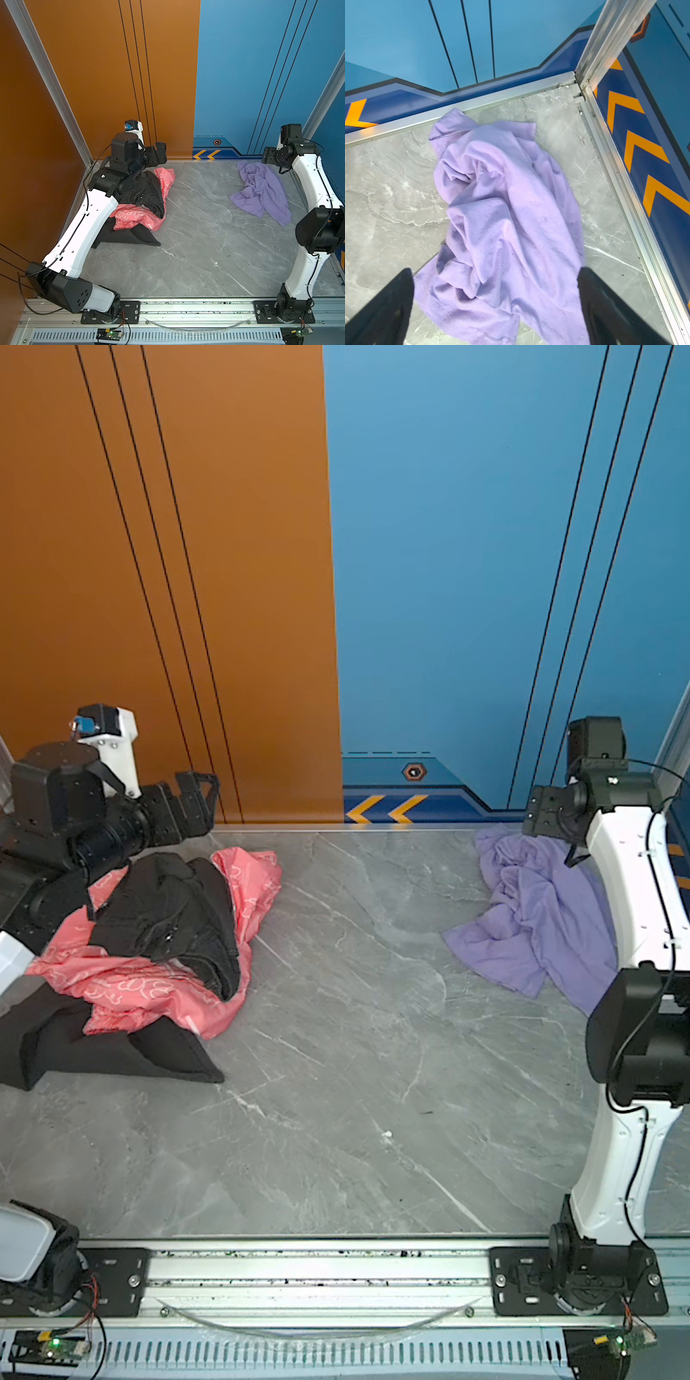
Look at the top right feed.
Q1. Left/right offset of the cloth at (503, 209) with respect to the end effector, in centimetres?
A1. right 1.4

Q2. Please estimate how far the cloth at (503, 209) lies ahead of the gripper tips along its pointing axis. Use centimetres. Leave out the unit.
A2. 15.8

